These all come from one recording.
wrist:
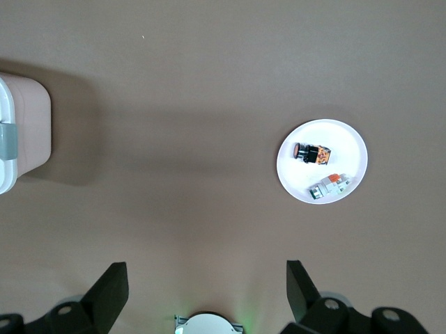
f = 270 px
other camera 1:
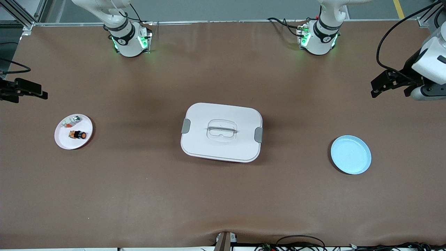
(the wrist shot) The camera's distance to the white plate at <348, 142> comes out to 0.555 meters.
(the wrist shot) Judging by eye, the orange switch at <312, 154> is 0.549 meters from the camera.
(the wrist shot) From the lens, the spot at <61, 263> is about 0.723 meters away.
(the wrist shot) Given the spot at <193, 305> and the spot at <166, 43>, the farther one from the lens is the spot at <193, 305>.
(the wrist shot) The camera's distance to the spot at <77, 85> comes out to 0.581 meters.
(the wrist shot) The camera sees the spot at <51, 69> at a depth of 0.577 meters.
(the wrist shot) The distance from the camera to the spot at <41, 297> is 0.765 meters.
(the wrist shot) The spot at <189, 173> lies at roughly 0.613 meters from the camera.
